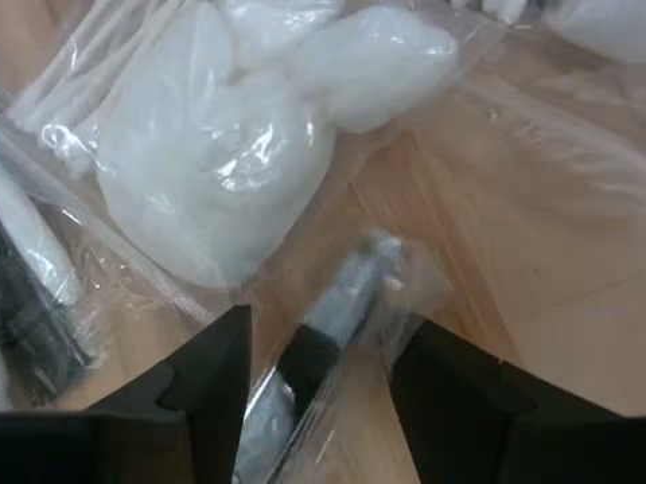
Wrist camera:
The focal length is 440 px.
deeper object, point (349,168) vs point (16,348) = point (16,348)
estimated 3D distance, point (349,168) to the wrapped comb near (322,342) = 4 centimeters
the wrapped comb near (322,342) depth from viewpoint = 11 centimeters
